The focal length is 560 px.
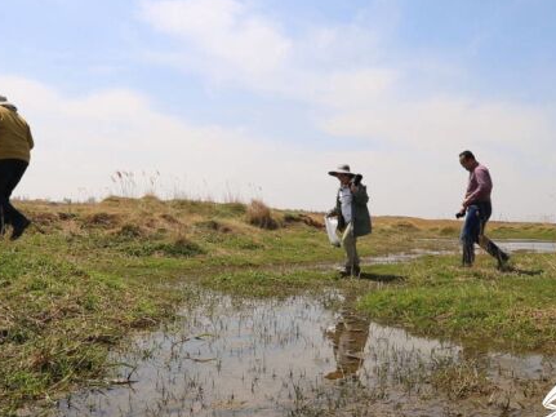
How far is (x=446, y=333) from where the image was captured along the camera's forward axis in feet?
18.9

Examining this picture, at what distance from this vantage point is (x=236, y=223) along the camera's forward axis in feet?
55.5

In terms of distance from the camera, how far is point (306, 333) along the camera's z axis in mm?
5693

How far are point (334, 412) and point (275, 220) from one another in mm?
16599

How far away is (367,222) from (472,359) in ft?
17.1

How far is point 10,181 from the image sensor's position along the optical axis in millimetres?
8759

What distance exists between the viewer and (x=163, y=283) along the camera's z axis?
880 cm

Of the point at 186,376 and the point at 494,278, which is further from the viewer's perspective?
the point at 494,278

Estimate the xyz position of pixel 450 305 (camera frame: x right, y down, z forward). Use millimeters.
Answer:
(2001, 1125, 6601)

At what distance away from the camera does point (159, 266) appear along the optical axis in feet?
34.1

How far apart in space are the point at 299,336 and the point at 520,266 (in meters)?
6.69

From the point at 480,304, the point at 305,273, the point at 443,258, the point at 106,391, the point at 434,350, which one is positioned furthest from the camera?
the point at 443,258

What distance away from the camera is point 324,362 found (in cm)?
463

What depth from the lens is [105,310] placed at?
18.8 ft

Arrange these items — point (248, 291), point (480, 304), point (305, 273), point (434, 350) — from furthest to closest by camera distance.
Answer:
point (305, 273) → point (248, 291) → point (480, 304) → point (434, 350)

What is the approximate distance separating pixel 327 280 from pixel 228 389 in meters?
5.64

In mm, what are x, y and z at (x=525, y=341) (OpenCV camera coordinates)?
(2321, 1250, 5370)

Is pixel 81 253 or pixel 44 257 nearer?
pixel 44 257

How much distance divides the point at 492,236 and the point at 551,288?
2120cm

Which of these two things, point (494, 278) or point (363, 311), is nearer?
point (363, 311)

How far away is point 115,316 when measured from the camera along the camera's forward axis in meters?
5.57

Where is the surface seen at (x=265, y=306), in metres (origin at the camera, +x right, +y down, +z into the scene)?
(-0.17, 1.25, 7.16)

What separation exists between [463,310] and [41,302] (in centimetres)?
448
